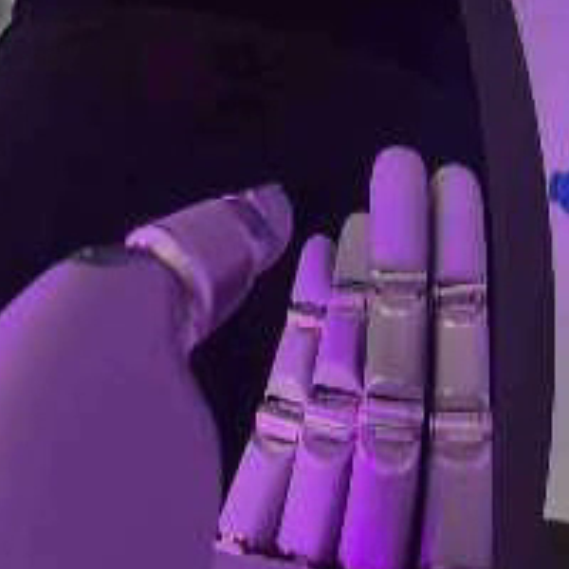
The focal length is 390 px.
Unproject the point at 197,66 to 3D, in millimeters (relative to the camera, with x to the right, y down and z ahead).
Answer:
(-207, -455, 922)

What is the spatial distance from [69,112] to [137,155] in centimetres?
32.7

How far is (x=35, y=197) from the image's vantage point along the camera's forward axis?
0.84 metres

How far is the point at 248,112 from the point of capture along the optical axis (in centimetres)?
83.5

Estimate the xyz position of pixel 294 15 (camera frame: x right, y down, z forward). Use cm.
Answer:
(4.6, -55.7, 92.3)

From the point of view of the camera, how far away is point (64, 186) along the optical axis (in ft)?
2.77

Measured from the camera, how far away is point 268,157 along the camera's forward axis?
0.78 meters

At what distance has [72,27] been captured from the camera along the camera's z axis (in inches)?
44.88

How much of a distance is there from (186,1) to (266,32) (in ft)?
1.04

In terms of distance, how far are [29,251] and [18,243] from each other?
5.5 centimetres

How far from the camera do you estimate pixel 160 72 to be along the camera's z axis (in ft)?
3.08

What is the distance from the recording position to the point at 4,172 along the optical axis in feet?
2.97

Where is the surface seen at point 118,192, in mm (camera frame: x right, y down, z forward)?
(-372, -175, 808)

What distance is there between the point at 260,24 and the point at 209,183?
1.385ft

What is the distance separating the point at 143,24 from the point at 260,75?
0.48m

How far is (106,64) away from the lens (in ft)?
3.29

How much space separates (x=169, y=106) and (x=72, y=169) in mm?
280

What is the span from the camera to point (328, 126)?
786 millimetres
